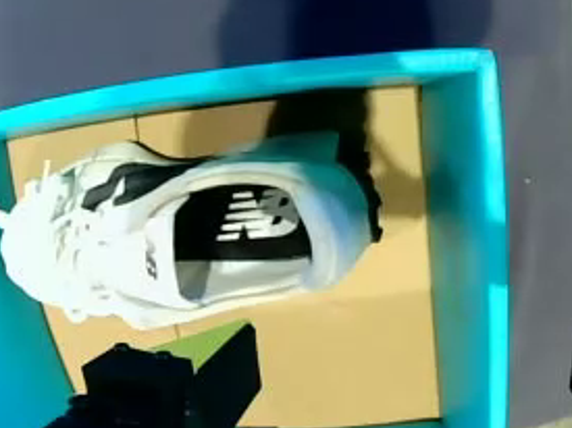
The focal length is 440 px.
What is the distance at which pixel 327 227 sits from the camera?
0.621 ft

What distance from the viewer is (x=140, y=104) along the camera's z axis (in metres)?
0.192

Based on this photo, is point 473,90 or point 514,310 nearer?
point 473,90

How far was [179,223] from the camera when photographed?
285 mm

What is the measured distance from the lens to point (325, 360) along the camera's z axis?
0.340 meters

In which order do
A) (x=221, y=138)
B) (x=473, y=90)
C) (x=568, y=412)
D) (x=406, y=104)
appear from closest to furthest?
(x=473, y=90)
(x=406, y=104)
(x=221, y=138)
(x=568, y=412)

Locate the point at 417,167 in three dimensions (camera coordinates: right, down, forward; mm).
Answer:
(90, -32, 292)

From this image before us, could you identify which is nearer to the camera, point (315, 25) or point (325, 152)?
point (325, 152)

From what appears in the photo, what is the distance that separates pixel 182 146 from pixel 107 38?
0.109 meters

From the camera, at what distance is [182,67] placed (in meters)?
0.305

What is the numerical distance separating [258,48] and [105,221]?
0.156 metres

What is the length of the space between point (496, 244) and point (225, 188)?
16.8cm

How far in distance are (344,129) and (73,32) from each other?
0.779 ft

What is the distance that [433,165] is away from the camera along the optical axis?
0.851 feet

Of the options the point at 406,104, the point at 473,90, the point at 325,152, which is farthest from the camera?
the point at 406,104

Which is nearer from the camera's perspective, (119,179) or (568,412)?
(119,179)

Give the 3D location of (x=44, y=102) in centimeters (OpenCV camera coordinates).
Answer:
(-11.7, -4.5, 18.0)

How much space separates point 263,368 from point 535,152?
0.275 meters

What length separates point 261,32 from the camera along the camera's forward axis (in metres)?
0.291

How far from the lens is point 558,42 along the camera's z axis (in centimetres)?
26.2

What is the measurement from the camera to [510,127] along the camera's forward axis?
11.15 inches

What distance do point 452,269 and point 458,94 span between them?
0.105 m

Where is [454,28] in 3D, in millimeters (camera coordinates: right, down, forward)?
(113, -131, 272)
